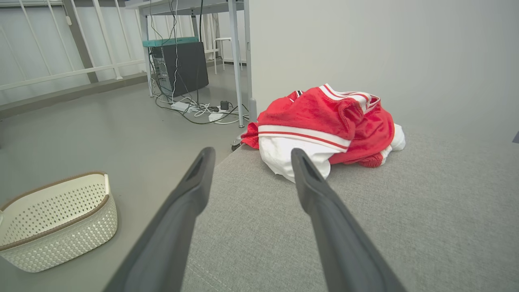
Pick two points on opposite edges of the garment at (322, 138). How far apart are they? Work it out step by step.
True span: about 12.2 cm
Endpoints: (312, 88), (329, 169)
Apparent span = sqrt((329 - 312)^2 + (169 - 88)^2) = 83 px
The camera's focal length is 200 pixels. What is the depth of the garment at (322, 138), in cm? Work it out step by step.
Depth = focal length * true span / apparent span = 200 * 12.2 / 83 = 29.4 cm
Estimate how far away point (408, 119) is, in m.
0.718
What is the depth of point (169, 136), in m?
1.311
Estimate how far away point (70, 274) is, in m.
0.513
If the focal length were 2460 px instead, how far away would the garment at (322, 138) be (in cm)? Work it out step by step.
Depth = focal length * true span / apparent span = 2460 * 12.2 / 83 = 361.6 cm
